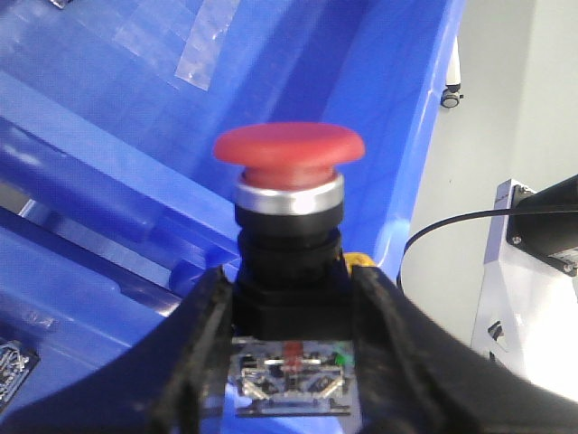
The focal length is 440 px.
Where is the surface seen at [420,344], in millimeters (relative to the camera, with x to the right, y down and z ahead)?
(22, 25, 76)

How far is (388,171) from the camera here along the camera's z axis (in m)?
0.250

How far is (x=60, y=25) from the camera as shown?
34.3 centimetres

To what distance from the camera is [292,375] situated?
0.112 metres

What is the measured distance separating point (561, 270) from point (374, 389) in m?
0.508

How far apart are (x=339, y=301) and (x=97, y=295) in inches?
3.61

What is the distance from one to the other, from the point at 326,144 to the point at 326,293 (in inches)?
1.44

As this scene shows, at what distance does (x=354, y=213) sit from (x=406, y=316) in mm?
173

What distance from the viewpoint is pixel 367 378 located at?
0.098m

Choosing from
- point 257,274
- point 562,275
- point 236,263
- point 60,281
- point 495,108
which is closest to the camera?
point 257,274

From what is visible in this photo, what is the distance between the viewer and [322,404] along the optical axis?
11.1cm

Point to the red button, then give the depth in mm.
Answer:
(289, 156), 97 mm

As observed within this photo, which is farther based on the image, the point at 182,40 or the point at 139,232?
the point at 182,40

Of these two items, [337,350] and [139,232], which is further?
[139,232]

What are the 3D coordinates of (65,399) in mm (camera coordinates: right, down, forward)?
(-31, 28, 61)

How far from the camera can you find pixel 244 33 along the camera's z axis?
0.431 metres

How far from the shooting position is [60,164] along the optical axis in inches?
6.98

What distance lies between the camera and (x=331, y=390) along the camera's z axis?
0.111 m
